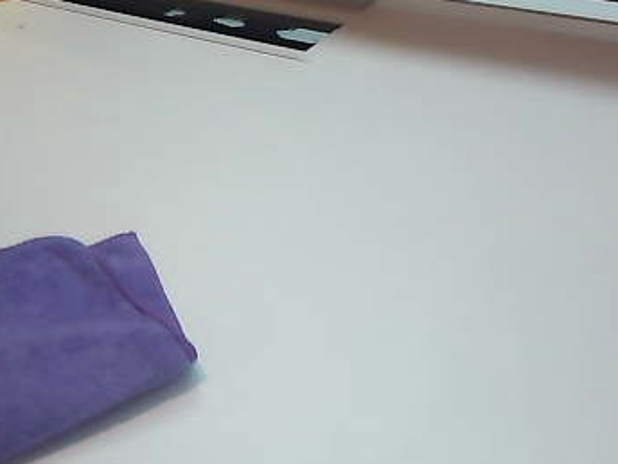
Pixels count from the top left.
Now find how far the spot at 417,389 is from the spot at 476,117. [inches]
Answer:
~10 inches.
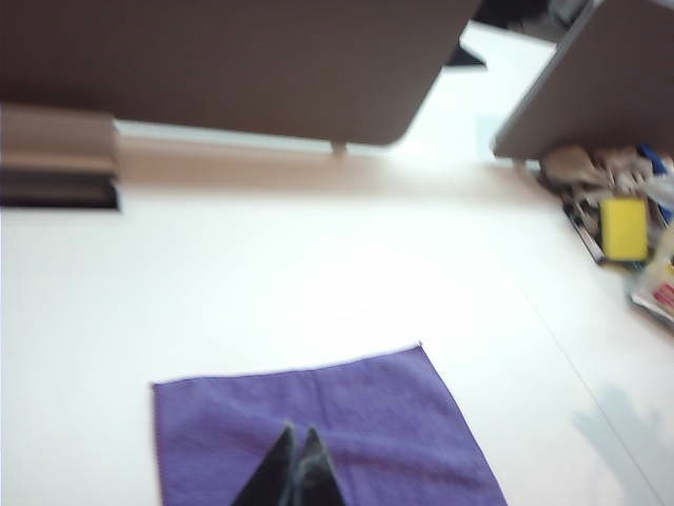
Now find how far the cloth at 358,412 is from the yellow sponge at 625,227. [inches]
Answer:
~24 inches.
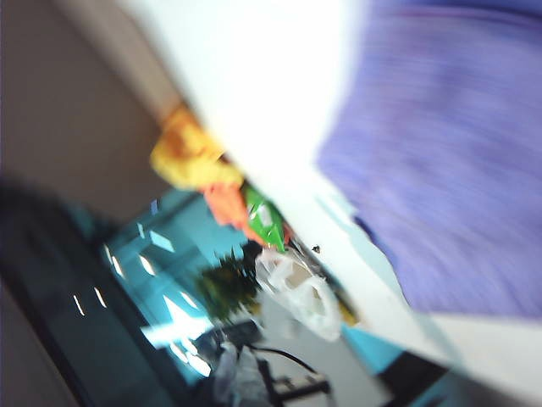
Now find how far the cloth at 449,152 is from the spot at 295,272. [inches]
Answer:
~27 inches.
